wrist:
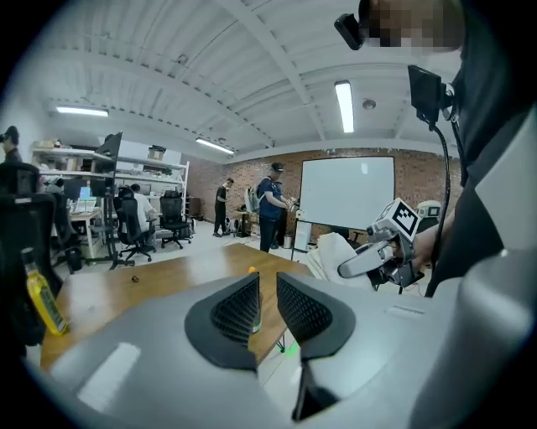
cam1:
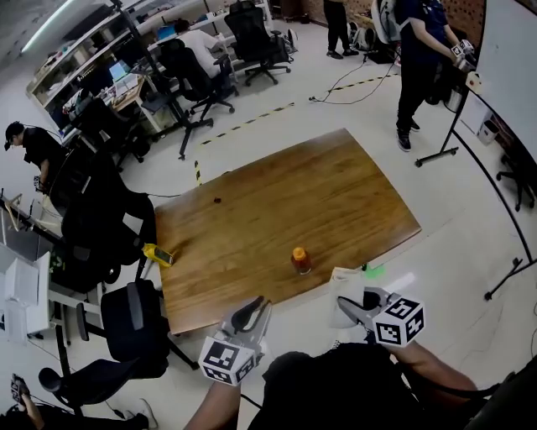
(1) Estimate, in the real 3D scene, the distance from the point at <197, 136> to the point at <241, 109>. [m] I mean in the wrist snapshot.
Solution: About 1.80 m.
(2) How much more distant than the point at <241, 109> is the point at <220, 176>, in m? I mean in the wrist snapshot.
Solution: About 2.63 m.
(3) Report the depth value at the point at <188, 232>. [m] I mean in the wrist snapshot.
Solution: About 2.86 m.
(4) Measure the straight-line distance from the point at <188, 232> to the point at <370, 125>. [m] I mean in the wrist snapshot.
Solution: About 4.94 m.
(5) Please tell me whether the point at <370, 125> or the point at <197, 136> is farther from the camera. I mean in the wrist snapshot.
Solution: The point at <197, 136>.
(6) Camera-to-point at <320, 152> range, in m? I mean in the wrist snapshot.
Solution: About 2.87 m.
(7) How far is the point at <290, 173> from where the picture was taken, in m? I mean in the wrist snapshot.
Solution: About 3.27 m.
